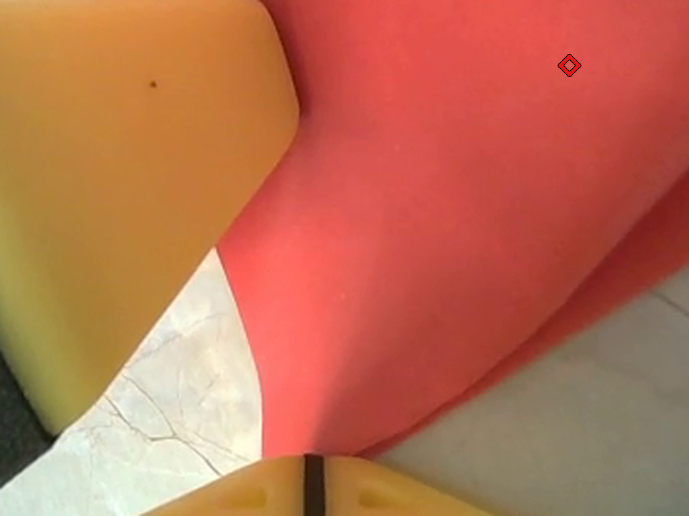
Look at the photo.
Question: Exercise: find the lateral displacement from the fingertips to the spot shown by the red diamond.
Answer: Right by 1.9 centimetres.

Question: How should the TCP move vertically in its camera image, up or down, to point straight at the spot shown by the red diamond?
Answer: Up.

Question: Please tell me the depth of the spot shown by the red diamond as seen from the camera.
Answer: Around 5.9 centimetres.

